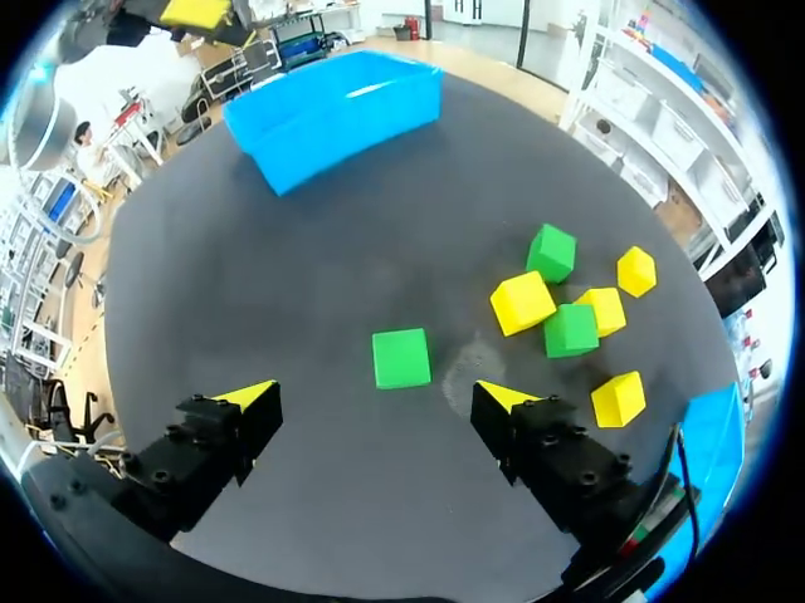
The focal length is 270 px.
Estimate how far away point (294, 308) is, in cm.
18.5
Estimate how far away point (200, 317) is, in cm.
18.8
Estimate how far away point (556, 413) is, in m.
0.07
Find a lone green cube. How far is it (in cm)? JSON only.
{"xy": [400, 358], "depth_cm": 13.2}
